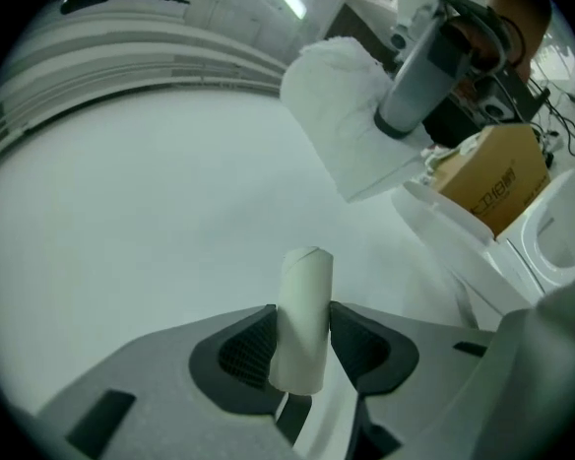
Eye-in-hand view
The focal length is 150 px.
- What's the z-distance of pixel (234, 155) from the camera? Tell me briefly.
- Relative to the camera, pixel (234, 155) sits at a depth of 0.382 metres.
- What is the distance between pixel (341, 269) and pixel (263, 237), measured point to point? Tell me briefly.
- Pixel (341, 269) and pixel (263, 237) are 0.155 metres apart.
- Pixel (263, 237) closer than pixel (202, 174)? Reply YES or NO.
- YES
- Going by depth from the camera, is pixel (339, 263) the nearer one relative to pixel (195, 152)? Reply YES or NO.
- YES
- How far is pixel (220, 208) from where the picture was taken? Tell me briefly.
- In this image, the depth of pixel (220, 208) is roughly 0.259 metres.
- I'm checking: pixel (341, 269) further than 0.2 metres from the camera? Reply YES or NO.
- YES
